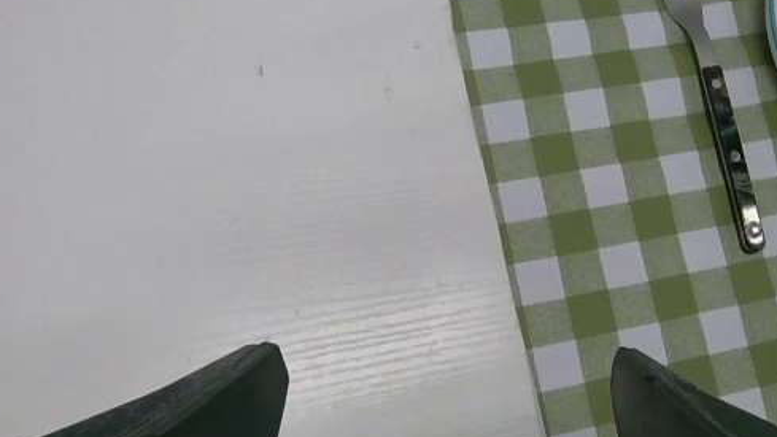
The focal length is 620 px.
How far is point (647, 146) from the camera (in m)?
0.370
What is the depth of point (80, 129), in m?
0.335
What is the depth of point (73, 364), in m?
0.312
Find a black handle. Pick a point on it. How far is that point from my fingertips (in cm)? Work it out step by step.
Where the fingertips would meet: at (445, 354), depth: about 15.0 cm
Black handle: at (714, 83), depth: about 37.3 cm
Ahead = object depth - fingertip depth = 37.3 - 15.0 = 22.3 cm
Right of the fingertips: about 15.5 cm
Down from the fingertips: about -13.9 cm
Distance = sqrt(ahead^2 + right^2 + down^2) = sqrt(22.3^2 + 15.5^2 + (-13.9)^2) = 30.5 cm
